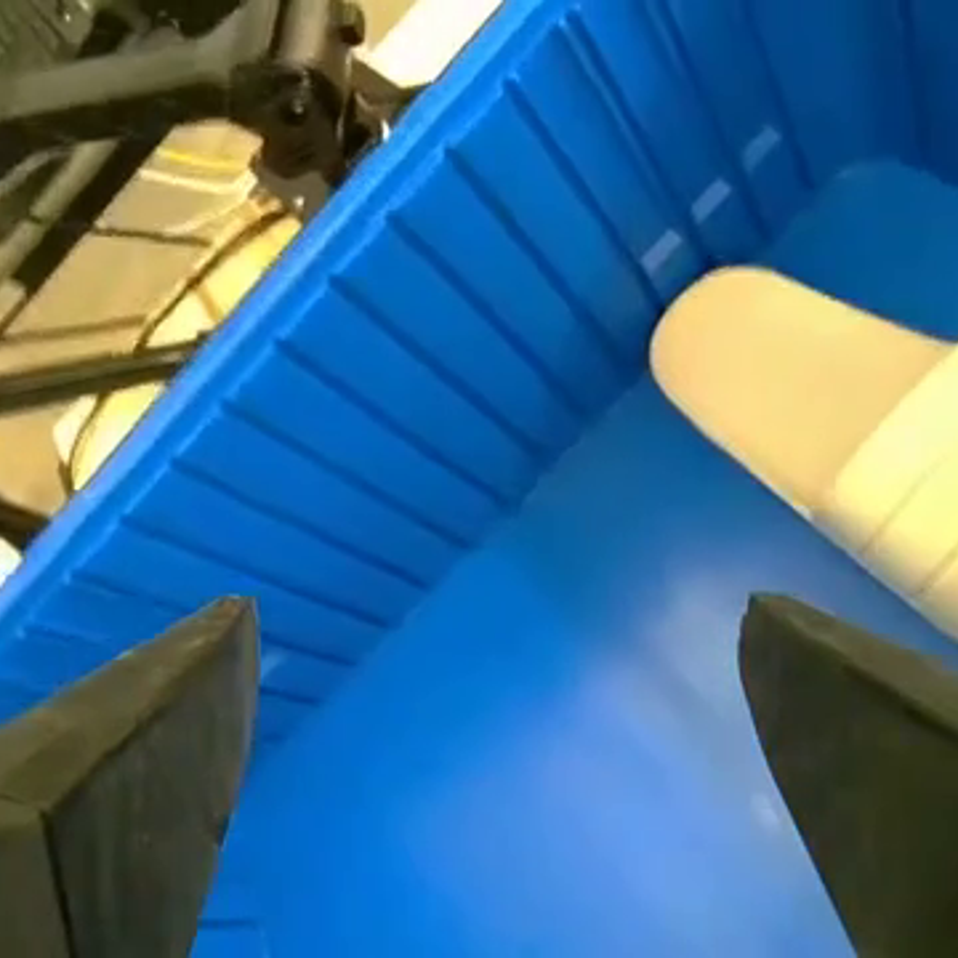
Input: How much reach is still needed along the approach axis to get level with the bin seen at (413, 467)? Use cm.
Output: 29.2 cm
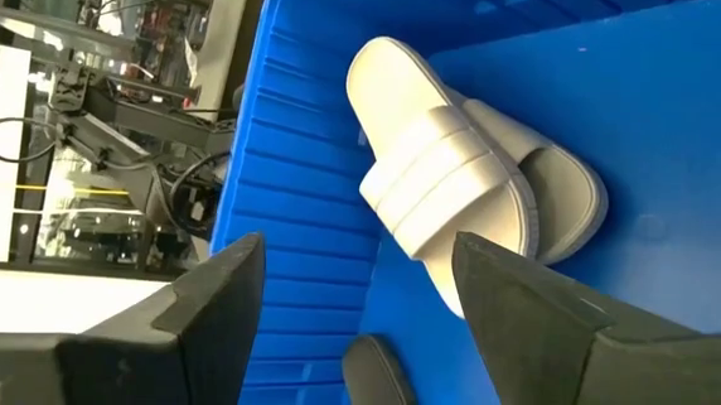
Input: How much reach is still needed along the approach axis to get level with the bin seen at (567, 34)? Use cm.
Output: 25.7 cm
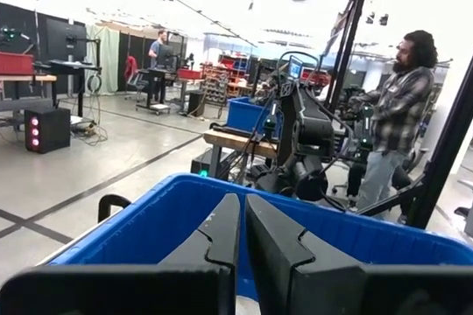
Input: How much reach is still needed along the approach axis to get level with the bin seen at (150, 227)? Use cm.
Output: 31.1 cm
